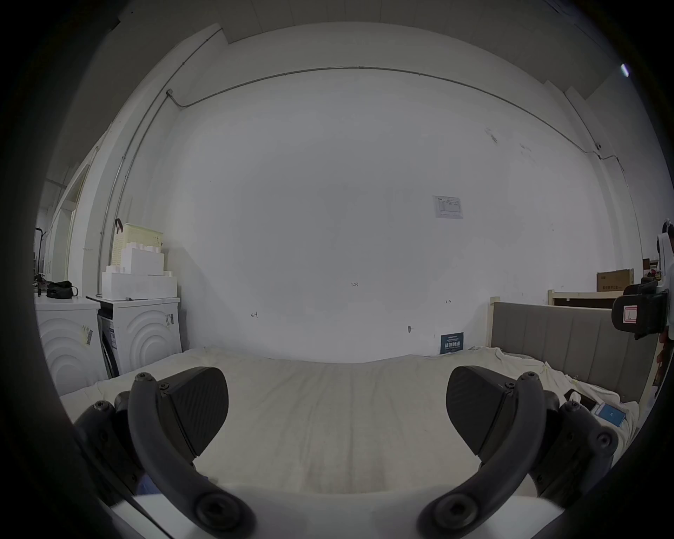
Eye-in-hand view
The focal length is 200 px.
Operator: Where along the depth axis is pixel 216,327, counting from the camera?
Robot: The camera is 120.7 centimetres from pixel 216,327.
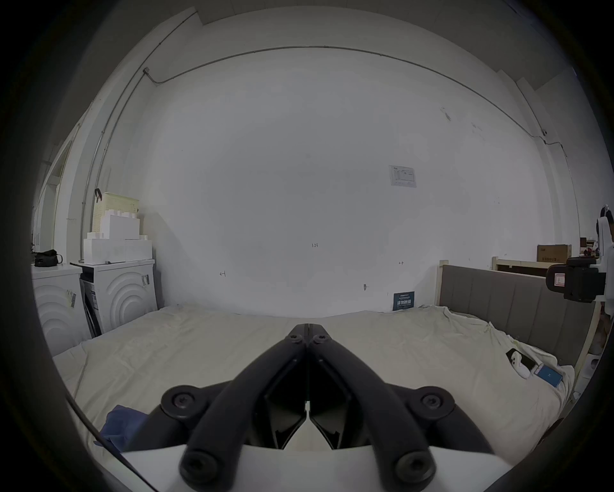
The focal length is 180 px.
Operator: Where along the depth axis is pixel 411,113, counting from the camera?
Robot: The camera is 116.8 centimetres from pixel 411,113.
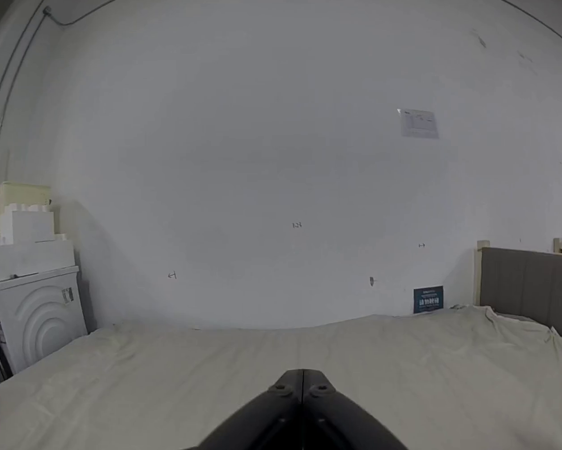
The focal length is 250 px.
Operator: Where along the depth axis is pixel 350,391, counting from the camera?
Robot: The camera is 53.0 centimetres from pixel 350,391.
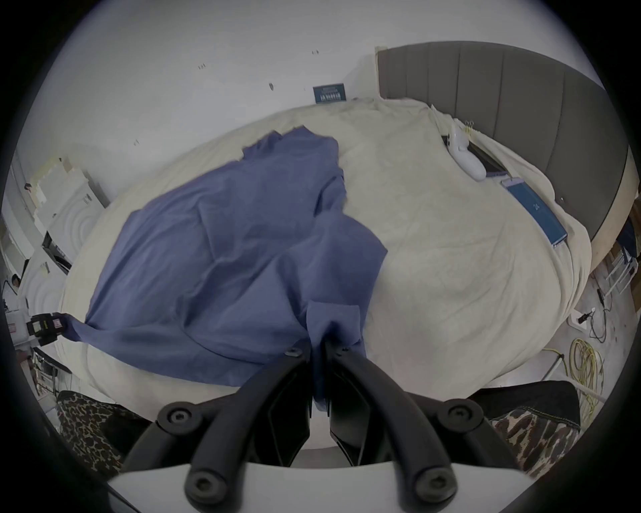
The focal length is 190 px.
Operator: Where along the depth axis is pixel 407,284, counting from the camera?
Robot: The camera is 16.4 centimetres from pixel 407,284.
